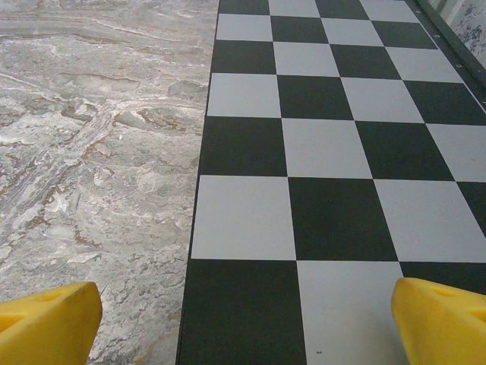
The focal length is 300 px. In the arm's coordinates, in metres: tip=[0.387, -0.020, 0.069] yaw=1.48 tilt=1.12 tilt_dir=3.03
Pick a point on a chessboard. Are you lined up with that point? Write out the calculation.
Chessboard: at (247, 326)
Spot straight below the gripper: (246, 305)
Offset right in the picture ≈ 0.001 m
Offset up in the picture ≈ -0.007 m
Picture right, in the arm's axes = (cos(yaw), sin(yaw)) = (cos(1.48), sin(1.48)) = (0.091, 0.996)
Picture up, in the arm's axes = (-sin(yaw), cos(yaw)) = (-0.996, 0.091)
Move = offset right · picture right + offset up · picture up = 0.001 · (0.091, 0.996) + (-0.007) · (-0.996, 0.091) = (0.007, 0.000) m
New position = tip + move = (0.387, -0.020) + (0.007, 0.000) = (0.394, -0.020) m
Length of the move = √(0.007² + 0.000²) = 0.007 m
Lined up (within 0.02 m)? 0.007 < 0.02, so yes
